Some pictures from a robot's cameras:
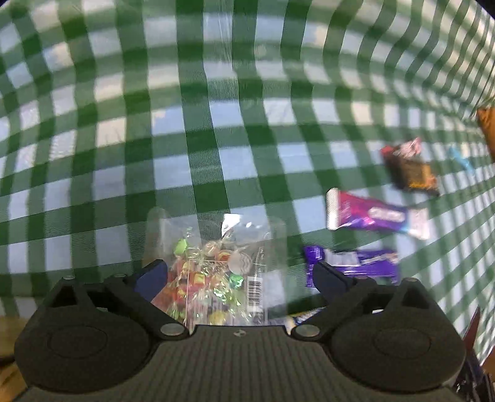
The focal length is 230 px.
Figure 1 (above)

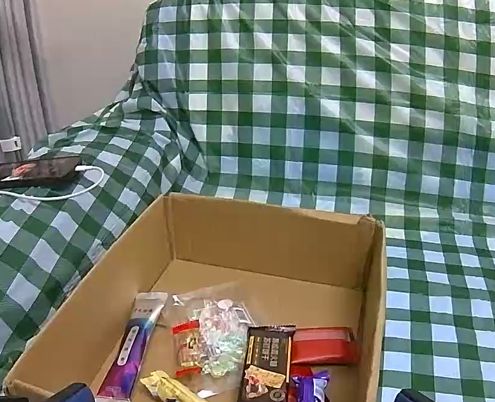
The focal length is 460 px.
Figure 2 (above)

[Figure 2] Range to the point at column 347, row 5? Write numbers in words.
seventy-two centimetres
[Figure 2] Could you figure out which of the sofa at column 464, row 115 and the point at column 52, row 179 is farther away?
the sofa at column 464, row 115
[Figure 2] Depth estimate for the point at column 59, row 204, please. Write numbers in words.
fifty-four centimetres
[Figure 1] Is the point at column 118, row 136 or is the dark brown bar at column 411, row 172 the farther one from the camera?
the dark brown bar at column 411, row 172
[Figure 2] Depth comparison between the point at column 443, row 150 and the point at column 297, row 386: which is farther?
the point at column 443, row 150
